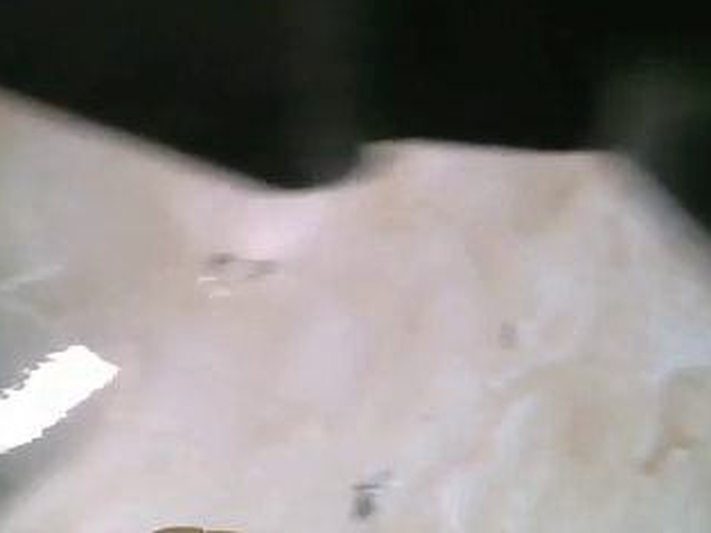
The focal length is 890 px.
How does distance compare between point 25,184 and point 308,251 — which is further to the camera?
point 308,251

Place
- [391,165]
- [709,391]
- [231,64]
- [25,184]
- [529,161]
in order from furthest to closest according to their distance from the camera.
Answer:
[709,391], [529,161], [391,165], [25,184], [231,64]

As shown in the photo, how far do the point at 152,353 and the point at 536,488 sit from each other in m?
0.118

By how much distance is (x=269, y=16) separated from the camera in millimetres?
33

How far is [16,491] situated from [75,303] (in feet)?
0.076

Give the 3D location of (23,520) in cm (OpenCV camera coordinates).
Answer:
(-3.9, 3.0, 10.1)

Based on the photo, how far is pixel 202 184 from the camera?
117 mm

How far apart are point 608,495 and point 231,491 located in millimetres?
137

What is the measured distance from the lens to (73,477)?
0.349ft

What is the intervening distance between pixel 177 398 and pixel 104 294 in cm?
2.0

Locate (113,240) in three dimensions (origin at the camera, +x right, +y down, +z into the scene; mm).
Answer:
(-30, -3, 107)

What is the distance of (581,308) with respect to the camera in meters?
0.210

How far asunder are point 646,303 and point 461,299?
0.086m

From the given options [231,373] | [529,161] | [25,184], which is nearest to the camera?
[25,184]

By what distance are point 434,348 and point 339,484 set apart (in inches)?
1.24

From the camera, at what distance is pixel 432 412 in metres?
0.168

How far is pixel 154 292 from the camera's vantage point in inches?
4.44

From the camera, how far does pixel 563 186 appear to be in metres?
0.196

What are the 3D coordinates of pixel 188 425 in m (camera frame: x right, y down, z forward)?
(-0.023, 0.022, 0.121)

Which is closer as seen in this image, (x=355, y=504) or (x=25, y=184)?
(x=25, y=184)

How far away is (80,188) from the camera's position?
102mm

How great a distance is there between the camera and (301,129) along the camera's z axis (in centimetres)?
3.6

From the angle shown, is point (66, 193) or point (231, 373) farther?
point (231, 373)
